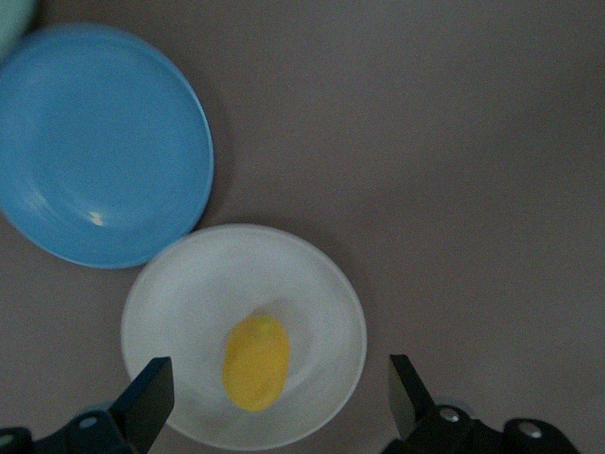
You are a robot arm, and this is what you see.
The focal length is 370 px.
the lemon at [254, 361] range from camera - 29.9 cm
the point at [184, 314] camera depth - 35.2 cm
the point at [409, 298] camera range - 35.3 cm
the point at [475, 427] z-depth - 10.1 cm
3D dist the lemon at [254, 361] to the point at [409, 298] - 15.8 cm
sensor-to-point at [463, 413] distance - 10.3 cm
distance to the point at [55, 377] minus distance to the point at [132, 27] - 6.7 cm
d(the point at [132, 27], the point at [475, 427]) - 35.9 cm
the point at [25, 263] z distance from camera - 34.8 cm
